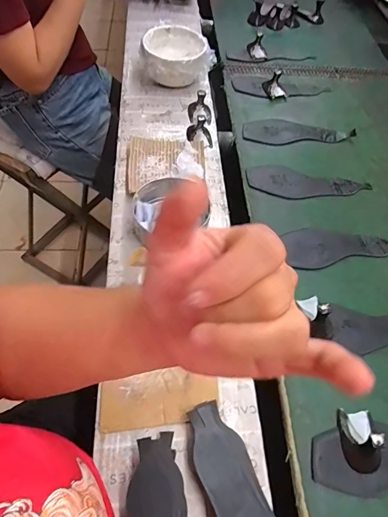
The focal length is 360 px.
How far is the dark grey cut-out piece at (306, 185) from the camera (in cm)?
68.7
